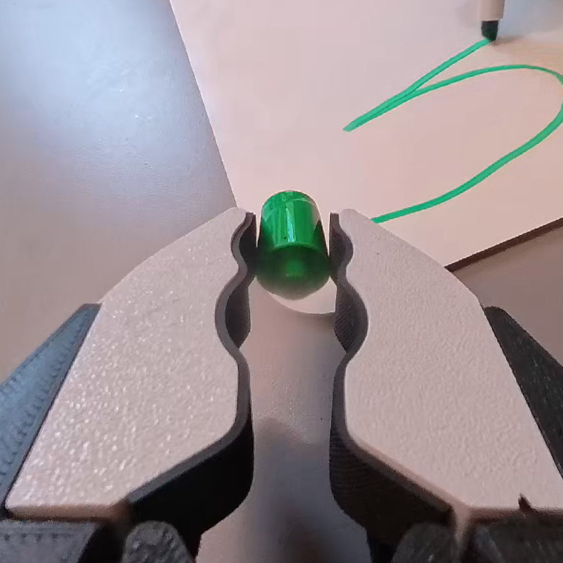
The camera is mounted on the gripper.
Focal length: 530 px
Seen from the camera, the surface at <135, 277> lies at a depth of 0.102m.
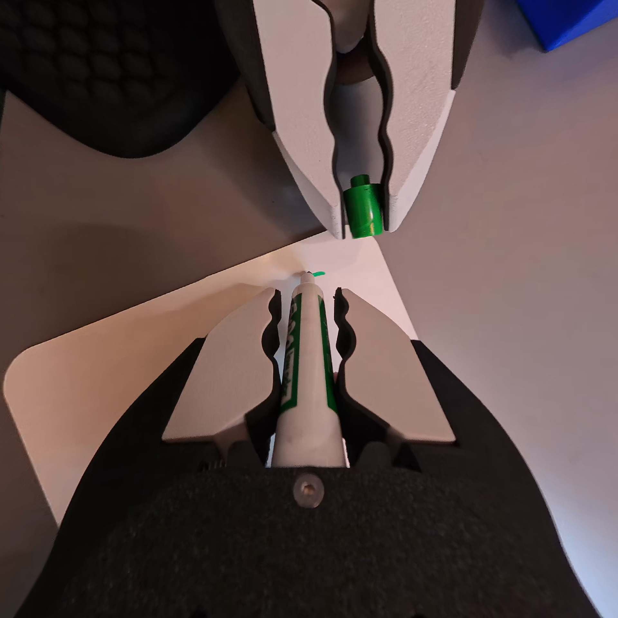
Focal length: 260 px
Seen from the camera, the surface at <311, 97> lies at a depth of 0.102m.
